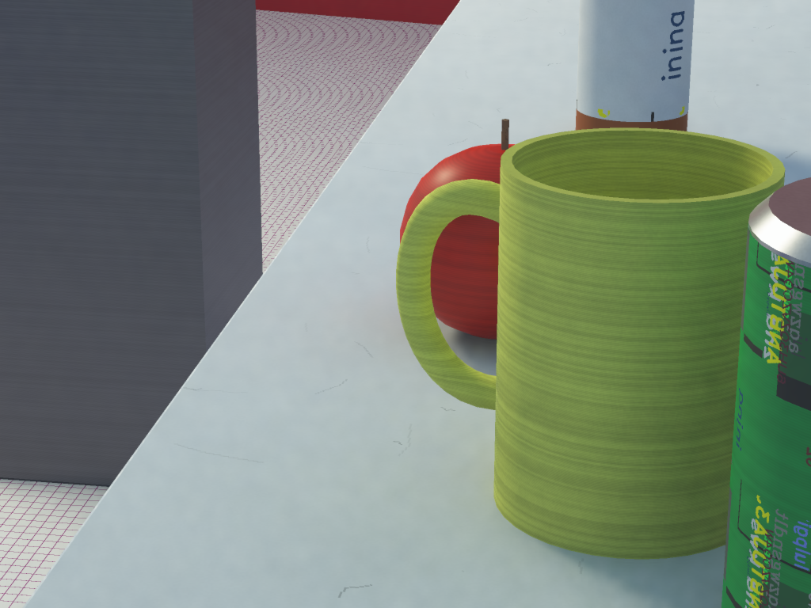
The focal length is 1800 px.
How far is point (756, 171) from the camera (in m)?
0.48
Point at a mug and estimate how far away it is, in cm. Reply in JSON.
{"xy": [605, 331], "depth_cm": 45.0}
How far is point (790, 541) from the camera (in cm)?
38.6
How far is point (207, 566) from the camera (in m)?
0.47
